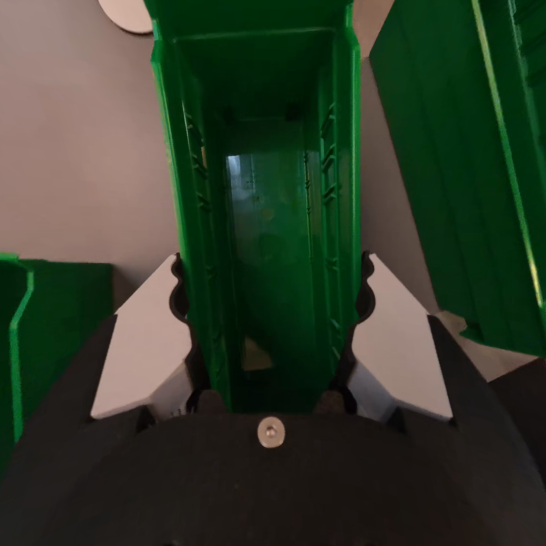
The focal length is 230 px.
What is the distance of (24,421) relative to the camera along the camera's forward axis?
0.117m

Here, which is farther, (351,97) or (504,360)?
(504,360)

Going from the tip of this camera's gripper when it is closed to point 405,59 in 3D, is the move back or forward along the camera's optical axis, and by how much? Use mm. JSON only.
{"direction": "forward", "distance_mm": 27}

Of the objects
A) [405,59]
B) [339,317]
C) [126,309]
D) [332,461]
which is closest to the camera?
[332,461]

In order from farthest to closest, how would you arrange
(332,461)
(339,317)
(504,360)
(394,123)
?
1. (504,360)
2. (394,123)
3. (339,317)
4. (332,461)

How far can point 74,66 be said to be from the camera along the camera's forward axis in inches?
7.68

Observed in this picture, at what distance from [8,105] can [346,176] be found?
28.5 centimetres

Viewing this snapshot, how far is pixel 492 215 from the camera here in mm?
156

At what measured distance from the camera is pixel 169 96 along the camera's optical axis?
0.390 ft

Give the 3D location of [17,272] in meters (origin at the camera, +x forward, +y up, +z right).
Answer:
(0.204, 0.001, -0.227)

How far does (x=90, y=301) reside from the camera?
0.179 meters

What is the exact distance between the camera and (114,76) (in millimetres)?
199

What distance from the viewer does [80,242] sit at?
0.684 ft

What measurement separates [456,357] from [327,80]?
166 millimetres

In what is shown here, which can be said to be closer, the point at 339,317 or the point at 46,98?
the point at 339,317

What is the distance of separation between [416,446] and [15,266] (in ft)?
0.997

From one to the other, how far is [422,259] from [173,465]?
274mm

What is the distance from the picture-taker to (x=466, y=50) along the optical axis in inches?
5.30

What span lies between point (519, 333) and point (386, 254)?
0.114m

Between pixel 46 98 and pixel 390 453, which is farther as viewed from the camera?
pixel 46 98

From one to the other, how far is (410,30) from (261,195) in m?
0.157

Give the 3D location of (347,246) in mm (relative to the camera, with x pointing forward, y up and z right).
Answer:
(130, 15, 43)

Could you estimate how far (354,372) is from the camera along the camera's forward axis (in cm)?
6.8

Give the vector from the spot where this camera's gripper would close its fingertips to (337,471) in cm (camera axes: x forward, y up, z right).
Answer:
(-10.8, -5.3, 1.2)

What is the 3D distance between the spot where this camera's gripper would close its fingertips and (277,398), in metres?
0.135

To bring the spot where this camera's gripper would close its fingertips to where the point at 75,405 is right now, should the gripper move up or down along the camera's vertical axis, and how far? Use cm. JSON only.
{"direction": "down", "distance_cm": 4.9}

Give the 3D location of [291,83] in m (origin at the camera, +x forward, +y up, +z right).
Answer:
(0.165, 0.136, 0.013)
